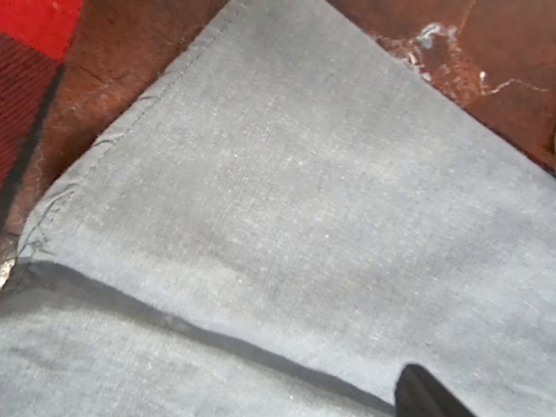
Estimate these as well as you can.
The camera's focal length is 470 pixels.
Prompt: quick q: point (460, 75) farther from cam than point (219, 25)? (yes/no)
Response: yes

Prompt: Which has the lower depth value, point (419, 203) or point (107, 231)?
Response: point (107, 231)

Prompt: What distance is point (512, 211) from the camera at? Round it. Write numbers in words.
Response: seventeen centimetres

Prompt: What's the camera depth reading for point (419, 262)? Round it. Write numbers in words.
Response: seventeen centimetres

Prompt: How far is point (490, 321) from me, looking through this camera? Round it. Write numbers in words.
Response: eighteen centimetres

Prompt: How distant is point (419, 203) from point (107, 231)? Round it. Write numbers in words.
Response: ten centimetres

